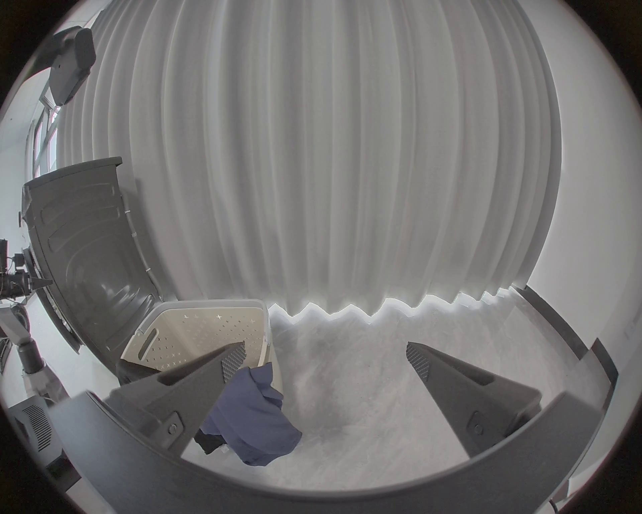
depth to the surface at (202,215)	63.6 centimeters
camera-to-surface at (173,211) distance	63.8 centimeters
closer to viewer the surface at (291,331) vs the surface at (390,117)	The surface at (390,117)
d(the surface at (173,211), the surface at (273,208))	49.9 centimeters
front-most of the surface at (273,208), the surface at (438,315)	The surface at (273,208)
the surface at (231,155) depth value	49.7 centimeters
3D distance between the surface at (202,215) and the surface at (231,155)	29.3 centimeters
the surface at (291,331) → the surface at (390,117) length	93.3 centimeters
